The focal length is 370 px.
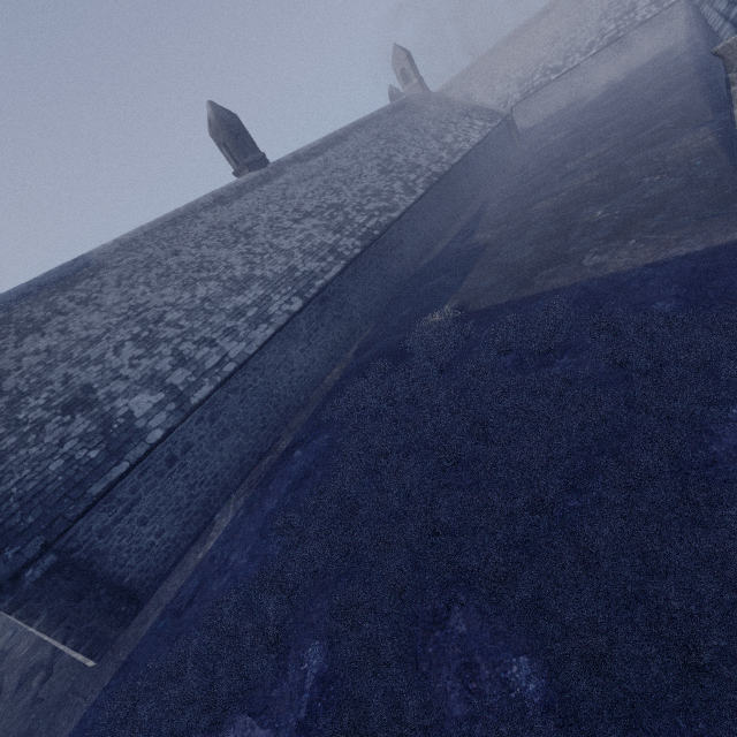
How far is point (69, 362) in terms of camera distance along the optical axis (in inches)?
464

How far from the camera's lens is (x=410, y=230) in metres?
20.8

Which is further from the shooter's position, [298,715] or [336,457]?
[336,457]

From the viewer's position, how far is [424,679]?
15.4ft

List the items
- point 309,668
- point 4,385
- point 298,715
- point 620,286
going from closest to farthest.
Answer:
point 298,715, point 309,668, point 620,286, point 4,385

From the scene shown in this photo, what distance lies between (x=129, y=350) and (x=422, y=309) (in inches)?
426

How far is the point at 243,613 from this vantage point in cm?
702

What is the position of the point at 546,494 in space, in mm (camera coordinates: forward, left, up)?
(5684, -2744, -1945)

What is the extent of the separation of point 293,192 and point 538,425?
19354 mm

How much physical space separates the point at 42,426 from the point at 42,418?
29cm

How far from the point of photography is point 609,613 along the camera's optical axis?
160 inches

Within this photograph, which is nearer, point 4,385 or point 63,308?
point 4,385

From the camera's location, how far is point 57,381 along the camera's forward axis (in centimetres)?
1130

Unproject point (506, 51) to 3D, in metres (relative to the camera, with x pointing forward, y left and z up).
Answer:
(41.72, -15.58, 35.92)

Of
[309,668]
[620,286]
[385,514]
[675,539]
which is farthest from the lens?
[620,286]

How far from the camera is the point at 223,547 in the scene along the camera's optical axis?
9.69 m

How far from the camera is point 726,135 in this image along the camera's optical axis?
12492 millimetres

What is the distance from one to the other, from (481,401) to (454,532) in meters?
3.18

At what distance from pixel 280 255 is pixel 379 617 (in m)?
14.8

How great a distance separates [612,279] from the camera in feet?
31.4

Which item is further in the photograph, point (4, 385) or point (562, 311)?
point (4, 385)

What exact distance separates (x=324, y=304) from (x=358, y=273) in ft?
9.34

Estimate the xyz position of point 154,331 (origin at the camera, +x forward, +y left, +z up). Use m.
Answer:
(12.98, 7.53, 1.32)
